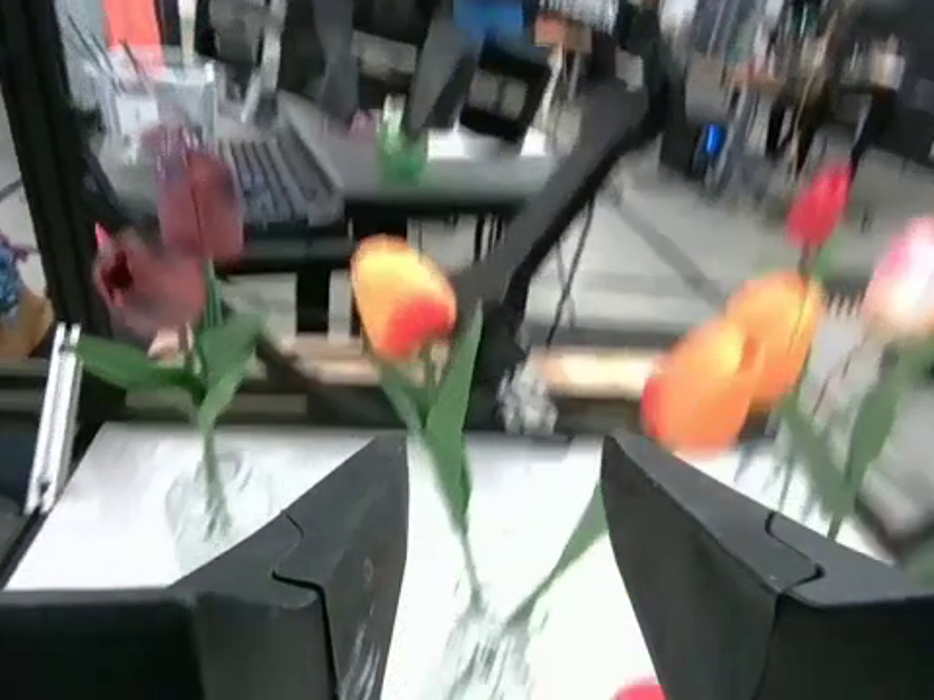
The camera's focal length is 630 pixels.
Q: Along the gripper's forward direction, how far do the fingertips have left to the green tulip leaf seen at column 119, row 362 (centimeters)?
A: Around 17.0 centimeters forward.
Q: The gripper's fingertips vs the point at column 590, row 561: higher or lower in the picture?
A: In the picture, the gripper's fingertips appear higher than the point at column 590, row 561.
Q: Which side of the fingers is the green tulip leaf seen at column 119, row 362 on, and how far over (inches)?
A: 6.3 inches left, roughly.
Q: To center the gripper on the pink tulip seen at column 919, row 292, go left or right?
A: I'm going with right.
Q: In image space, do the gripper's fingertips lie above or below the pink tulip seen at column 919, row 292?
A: In the camera image, the gripper's fingertips are below the pink tulip seen at column 919, row 292.
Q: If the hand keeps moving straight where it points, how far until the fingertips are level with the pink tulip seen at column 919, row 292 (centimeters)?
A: Roughly 13.4 centimeters.
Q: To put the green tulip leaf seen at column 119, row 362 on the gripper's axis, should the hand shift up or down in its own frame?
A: Shift down.
